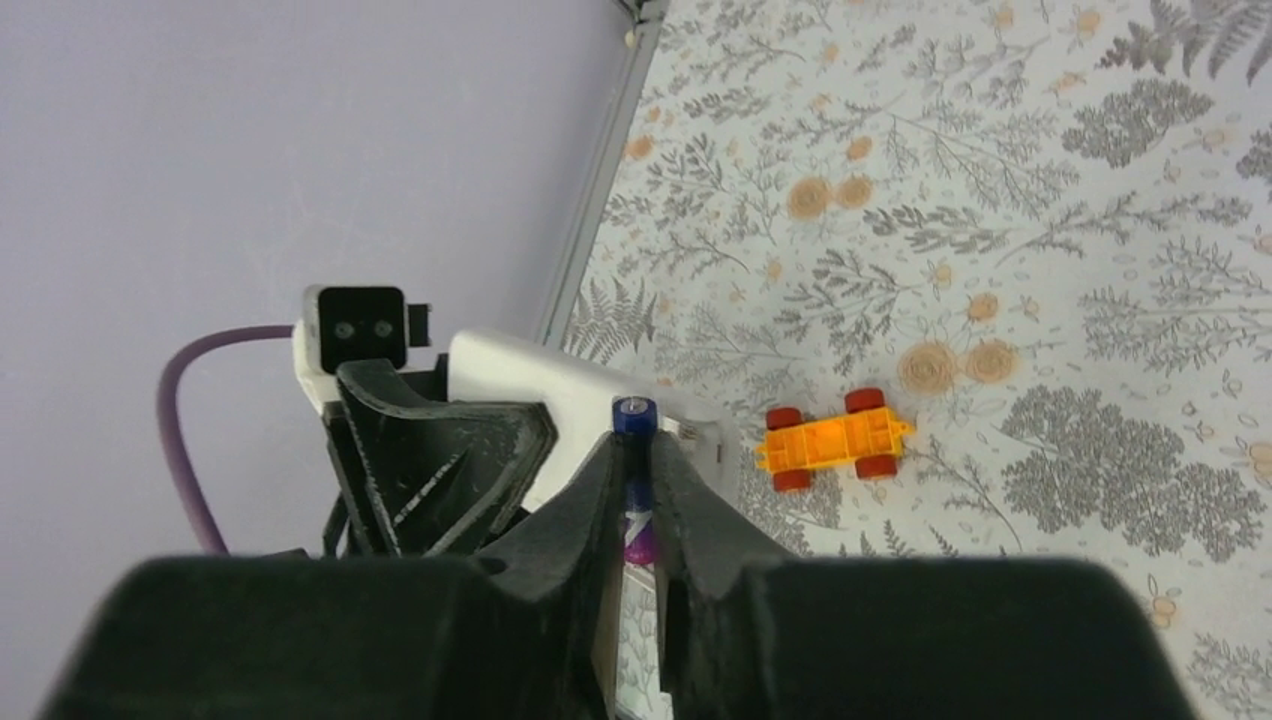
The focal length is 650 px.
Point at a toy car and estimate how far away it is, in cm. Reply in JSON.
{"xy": [854, 438], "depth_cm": 45.7}
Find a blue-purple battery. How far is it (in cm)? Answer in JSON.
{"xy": [633, 408], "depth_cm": 14.5}
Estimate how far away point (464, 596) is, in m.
0.04
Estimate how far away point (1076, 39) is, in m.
0.44
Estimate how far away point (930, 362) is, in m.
0.46
